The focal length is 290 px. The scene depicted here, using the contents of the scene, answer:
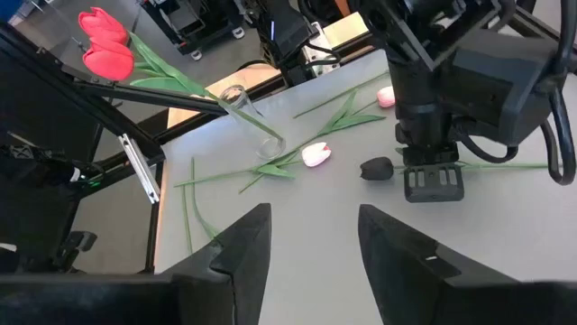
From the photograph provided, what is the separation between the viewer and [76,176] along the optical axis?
2.247 feet

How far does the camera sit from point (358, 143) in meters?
0.478

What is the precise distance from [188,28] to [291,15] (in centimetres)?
242.0

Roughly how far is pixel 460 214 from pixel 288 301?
0.249m

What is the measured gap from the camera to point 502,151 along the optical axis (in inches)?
15.02

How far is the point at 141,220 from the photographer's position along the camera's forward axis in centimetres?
59.0

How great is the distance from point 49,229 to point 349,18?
2.661ft

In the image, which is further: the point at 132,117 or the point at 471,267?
the point at 132,117

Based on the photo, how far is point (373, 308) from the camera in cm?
34.7

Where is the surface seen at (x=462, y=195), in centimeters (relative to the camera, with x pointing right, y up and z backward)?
(17.1, -3.1, -28.6)

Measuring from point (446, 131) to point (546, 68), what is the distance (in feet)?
0.396

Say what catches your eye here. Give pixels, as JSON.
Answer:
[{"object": "clear vase", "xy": [254, 125]}]

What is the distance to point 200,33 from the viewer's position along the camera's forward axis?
2.549 m

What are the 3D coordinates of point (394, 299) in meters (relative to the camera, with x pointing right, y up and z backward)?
(0.028, -0.036, -0.077)

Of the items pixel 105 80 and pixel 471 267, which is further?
pixel 105 80

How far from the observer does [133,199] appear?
2.085 feet

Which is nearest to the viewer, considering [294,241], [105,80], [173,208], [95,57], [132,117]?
[95,57]

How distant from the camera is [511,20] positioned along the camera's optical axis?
0.473 meters
